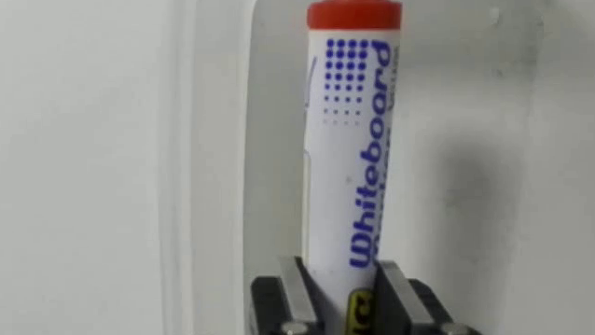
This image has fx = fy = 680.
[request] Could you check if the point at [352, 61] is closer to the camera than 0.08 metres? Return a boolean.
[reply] false
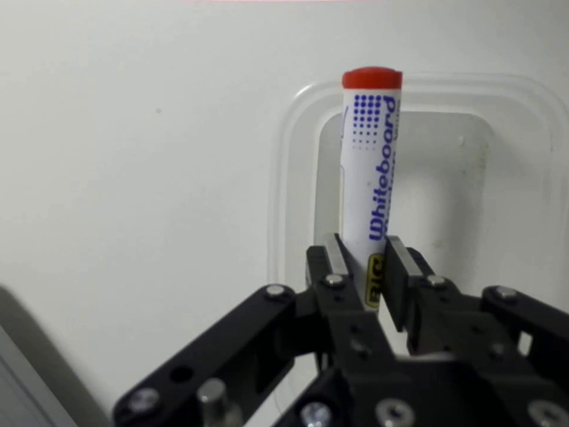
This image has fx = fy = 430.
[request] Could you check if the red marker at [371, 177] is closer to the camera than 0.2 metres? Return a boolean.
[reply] true
